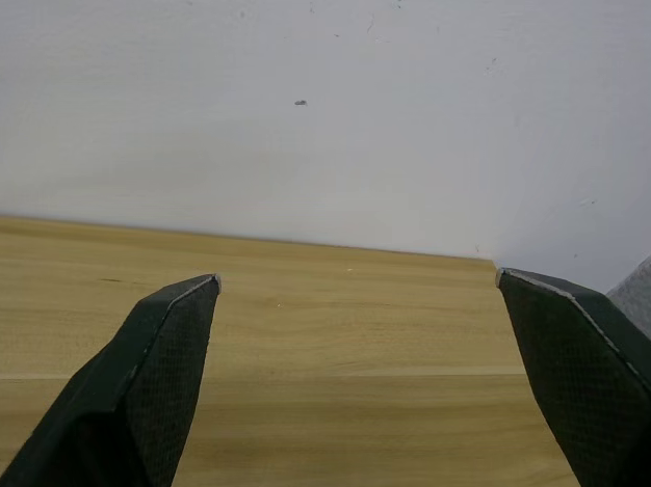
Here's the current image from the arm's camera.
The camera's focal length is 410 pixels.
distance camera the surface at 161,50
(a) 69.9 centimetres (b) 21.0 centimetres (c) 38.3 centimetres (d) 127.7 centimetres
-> (b)
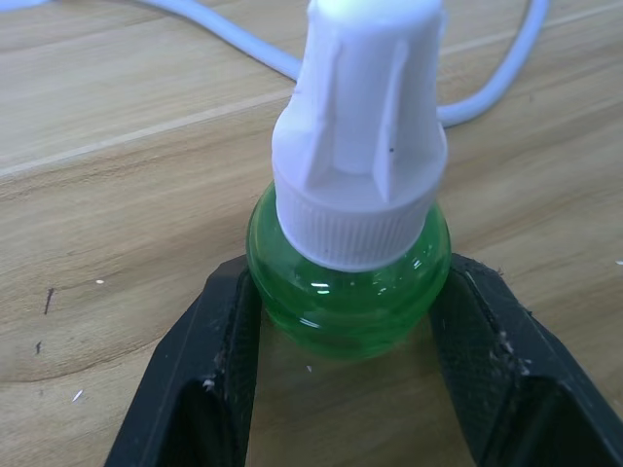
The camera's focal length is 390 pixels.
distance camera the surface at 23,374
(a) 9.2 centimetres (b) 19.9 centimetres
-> (a)
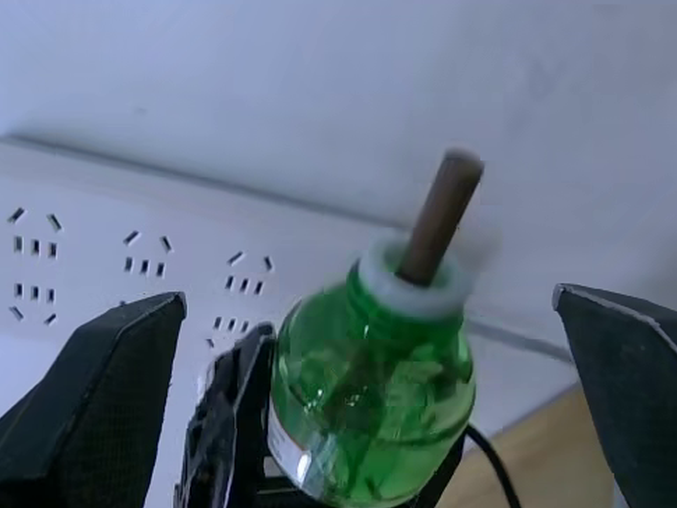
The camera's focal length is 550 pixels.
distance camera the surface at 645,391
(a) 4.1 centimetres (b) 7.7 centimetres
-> (b)
